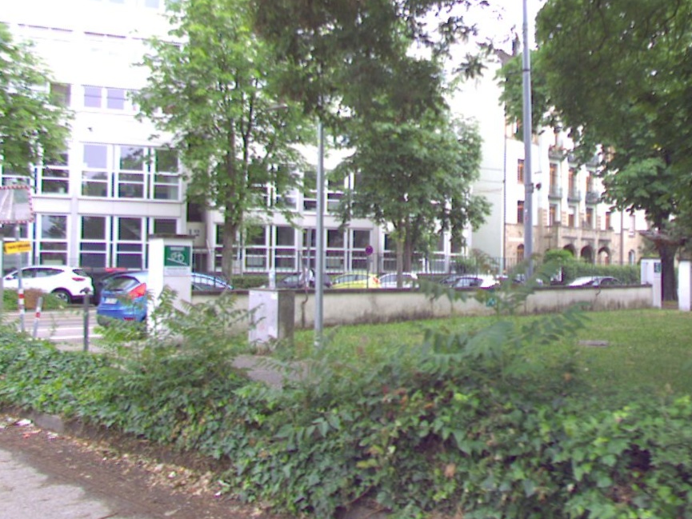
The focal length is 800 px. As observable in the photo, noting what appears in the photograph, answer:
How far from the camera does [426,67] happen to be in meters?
6.79

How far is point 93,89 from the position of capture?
144 ft

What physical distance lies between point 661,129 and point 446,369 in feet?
18.9

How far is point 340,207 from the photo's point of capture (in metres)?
53.8

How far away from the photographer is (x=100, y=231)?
48.3 metres

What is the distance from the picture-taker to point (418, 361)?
407 inches

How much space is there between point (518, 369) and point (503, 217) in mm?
56221

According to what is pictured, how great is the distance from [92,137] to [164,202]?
4884 millimetres

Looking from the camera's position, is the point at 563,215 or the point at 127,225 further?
the point at 563,215

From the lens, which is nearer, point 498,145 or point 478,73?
point 478,73

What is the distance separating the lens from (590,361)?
385 inches

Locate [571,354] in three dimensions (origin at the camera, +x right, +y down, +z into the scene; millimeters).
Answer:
(3116, 1280, 10736)

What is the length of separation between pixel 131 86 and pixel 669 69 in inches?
1458

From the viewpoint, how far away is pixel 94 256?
1733 inches

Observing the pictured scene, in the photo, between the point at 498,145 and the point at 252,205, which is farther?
the point at 498,145

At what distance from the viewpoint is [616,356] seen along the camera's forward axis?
10.5 meters

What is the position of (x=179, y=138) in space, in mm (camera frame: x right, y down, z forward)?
(-8136, -5857, 40775)

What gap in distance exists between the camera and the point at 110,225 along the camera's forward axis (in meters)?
44.2

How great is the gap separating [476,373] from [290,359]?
3276mm

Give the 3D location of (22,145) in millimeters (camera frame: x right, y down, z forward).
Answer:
(-13143, -4584, 34439)

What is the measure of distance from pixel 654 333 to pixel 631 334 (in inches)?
18.9

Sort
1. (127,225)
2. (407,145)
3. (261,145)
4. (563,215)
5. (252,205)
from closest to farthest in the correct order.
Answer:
(407,145)
(261,145)
(252,205)
(127,225)
(563,215)

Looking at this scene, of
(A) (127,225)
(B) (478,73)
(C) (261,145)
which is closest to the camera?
(B) (478,73)
